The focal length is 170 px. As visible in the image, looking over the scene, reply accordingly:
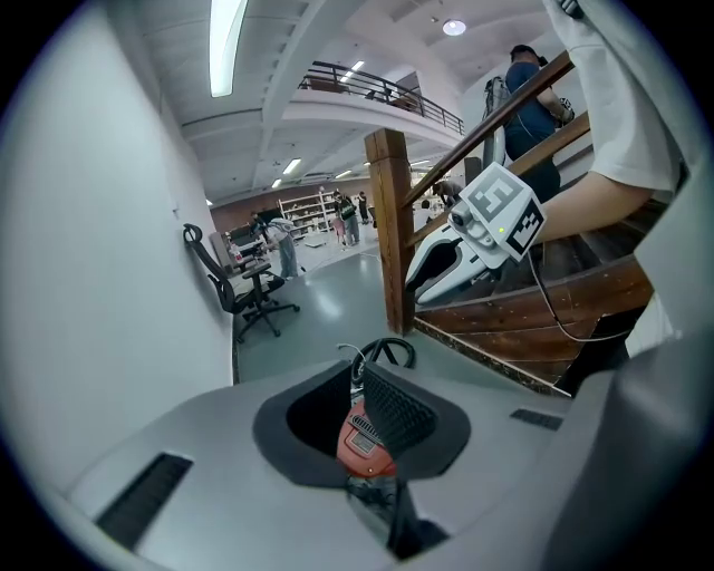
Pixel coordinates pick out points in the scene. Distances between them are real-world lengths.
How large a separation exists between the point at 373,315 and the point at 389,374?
1.468 meters

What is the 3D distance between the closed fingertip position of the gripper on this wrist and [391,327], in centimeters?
123.9

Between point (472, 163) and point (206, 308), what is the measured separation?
9.571 ft

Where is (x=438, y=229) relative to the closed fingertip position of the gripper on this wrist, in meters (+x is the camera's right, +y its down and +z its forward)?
(0.120, -0.135, 0.126)

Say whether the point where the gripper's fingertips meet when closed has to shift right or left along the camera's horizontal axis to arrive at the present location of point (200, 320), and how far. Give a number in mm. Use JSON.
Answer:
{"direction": "left", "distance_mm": 1052}

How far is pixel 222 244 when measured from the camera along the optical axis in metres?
1.986

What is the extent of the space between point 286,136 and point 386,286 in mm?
3703

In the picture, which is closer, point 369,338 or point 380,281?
point 369,338

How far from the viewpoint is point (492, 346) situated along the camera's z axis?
76.5 cm

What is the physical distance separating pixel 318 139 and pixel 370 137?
11.653 ft

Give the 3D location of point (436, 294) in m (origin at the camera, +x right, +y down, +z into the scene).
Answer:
(0.107, 0.017, 0.209)

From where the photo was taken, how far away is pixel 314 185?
5.247 metres

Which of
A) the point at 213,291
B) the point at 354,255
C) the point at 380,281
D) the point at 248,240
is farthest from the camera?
the point at 248,240

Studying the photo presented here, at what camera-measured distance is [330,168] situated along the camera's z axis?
4.653 meters

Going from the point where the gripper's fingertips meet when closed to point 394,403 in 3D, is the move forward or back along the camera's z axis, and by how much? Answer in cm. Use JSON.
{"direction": "back", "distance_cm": 3.3}

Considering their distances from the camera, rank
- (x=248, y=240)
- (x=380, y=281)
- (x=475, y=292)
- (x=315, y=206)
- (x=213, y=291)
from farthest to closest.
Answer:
(x=315, y=206) → (x=248, y=240) → (x=380, y=281) → (x=213, y=291) → (x=475, y=292)

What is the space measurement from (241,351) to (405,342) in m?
1.435

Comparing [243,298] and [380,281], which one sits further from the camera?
[380,281]

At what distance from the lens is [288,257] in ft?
10.293

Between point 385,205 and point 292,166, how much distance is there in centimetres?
431.2

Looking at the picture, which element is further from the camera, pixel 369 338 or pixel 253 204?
pixel 253 204

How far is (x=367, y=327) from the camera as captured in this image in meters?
1.391

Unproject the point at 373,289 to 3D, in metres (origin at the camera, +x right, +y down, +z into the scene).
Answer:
(0.208, 0.083, 1.942)

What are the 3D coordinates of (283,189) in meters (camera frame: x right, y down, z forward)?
(-2.387, -3.131, 4.984)

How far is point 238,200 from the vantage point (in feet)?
14.801

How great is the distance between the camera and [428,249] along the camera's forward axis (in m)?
0.236

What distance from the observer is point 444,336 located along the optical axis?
3.398 ft
